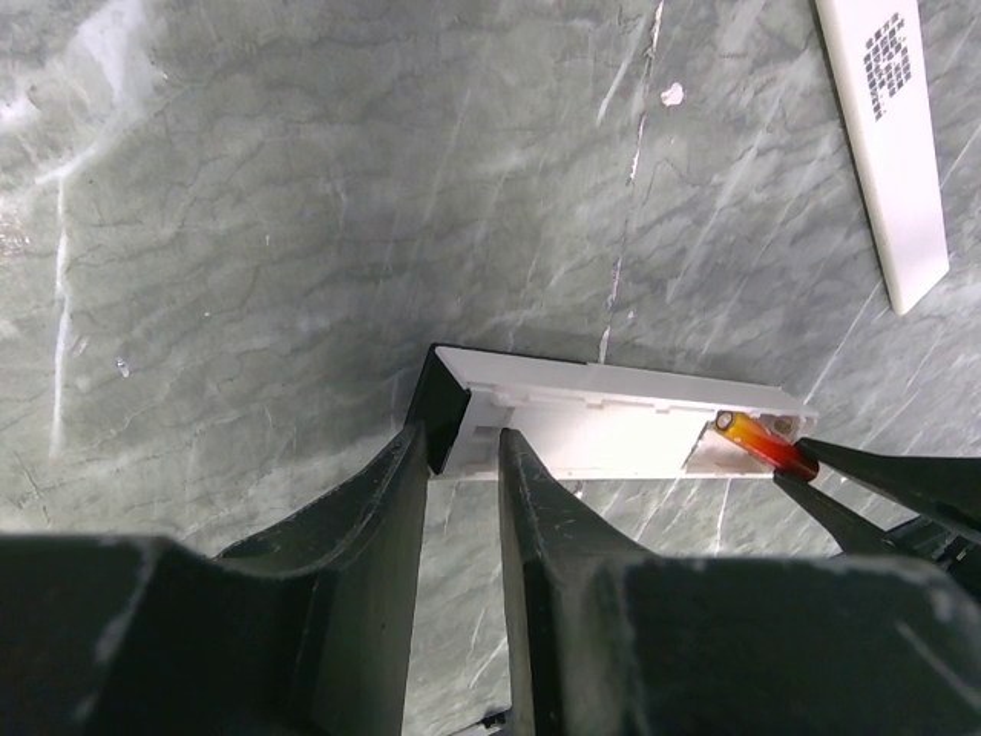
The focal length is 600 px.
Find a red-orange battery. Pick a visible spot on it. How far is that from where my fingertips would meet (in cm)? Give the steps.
Where the fingertips would meet: pixel (464, 443), depth ~ 14.9 cm
Red-orange battery: pixel (733, 425), depth ~ 19.2 cm
Forward = object depth - fingertip depth = 19.2 - 14.9 = 4.3 cm
Right of the fingertips ~ 8.5 cm
Down from the fingertips ~ 0.0 cm
Straight-line distance = sqrt(forward**2 + right**2 + down**2) = sqrt(4.3**2 + 8.5**2 + 0.0**2) = 9.5 cm
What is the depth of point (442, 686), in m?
0.237
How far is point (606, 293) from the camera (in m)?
0.173
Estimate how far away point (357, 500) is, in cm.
9.7
